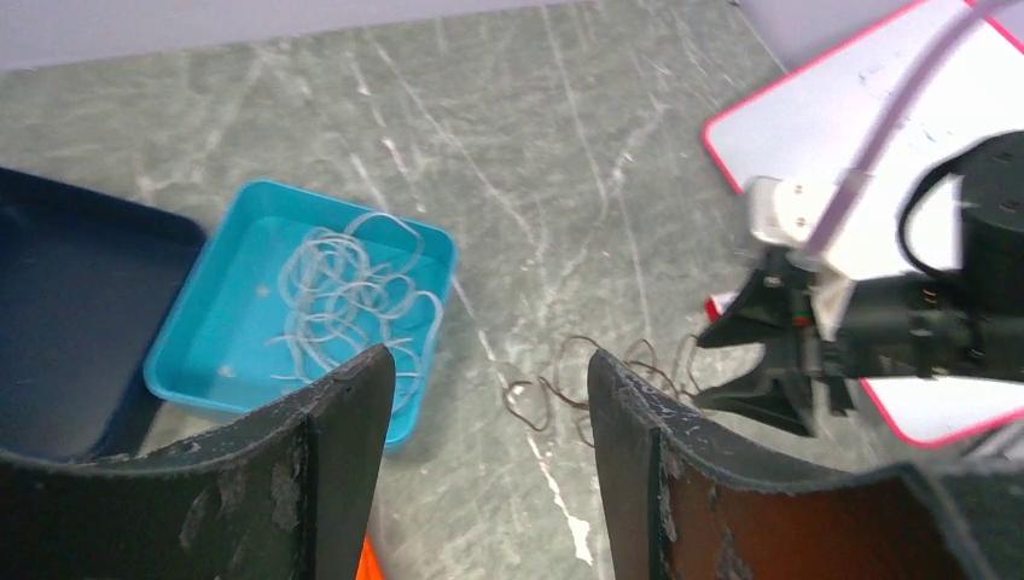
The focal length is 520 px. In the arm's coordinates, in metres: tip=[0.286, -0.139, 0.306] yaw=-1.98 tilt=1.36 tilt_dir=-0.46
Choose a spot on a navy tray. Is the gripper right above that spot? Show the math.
Navy tray: at (97, 253)
Where the gripper would land: (404, 479)
Gap right in the image ~ -0.265 m
Gap up in the image ~ 0.161 m
Image right, in the arm's axes = (cos(yaw), sin(yaw)) = (cos(-1.98), sin(-1.98)) = (-0.398, -0.917)
Image up, in the arm's axes = (-sin(yaw), cos(yaw)) = (0.917, -0.398)
Move = gap right * image right + gap up * image up = -0.265 * (-0.398, -0.917) + 0.161 * (0.917, -0.398) = (0.253, 0.179) m
New position = tip + move = (0.286, -0.139) + (0.253, 0.179) = (0.539, 0.040) m
Length of the move = sqrt(0.253**2 + 0.179**2) = 0.310 m
Lined up (within 0.02 m)? 0.310 >= 0.02, so no
